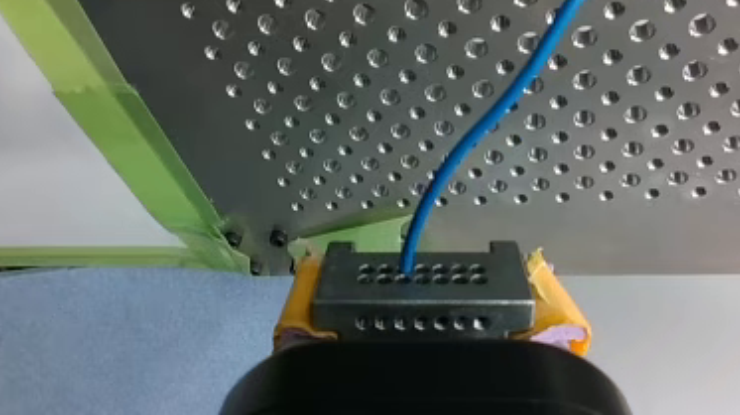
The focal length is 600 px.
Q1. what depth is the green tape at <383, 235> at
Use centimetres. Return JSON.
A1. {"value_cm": 33.0}

